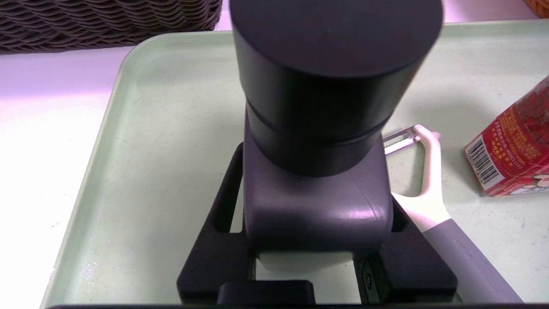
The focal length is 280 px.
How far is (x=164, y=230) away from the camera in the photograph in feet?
0.540

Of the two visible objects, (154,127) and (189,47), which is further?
(189,47)

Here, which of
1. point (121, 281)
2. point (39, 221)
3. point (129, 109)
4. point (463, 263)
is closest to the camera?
point (463, 263)

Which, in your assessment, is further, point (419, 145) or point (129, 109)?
point (129, 109)

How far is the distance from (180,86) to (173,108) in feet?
0.065

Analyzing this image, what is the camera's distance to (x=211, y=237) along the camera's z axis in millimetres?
87

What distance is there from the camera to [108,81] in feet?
0.729

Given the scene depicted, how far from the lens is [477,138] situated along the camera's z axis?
0.159 meters

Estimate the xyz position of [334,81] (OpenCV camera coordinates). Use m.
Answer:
(0.009, -0.011, 0.042)

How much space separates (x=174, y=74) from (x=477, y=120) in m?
0.221

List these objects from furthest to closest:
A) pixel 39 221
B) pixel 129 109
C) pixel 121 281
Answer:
1. pixel 129 109
2. pixel 39 221
3. pixel 121 281

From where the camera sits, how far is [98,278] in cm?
15.5

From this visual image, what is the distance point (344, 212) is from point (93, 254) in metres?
0.159

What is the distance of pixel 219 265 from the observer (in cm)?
7.8

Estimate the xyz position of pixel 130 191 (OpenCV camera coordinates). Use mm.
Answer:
(-92, 22, 177)

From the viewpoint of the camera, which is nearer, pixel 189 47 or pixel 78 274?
pixel 78 274

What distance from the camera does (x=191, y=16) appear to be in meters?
0.208

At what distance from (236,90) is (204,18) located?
66mm

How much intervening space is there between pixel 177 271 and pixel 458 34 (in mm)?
260

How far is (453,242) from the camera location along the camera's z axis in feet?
0.449

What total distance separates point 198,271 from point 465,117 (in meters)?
0.194

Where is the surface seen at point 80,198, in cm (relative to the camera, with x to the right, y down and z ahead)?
(-11.8, 2.6, 16.7)

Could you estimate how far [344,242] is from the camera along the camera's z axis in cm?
7.3
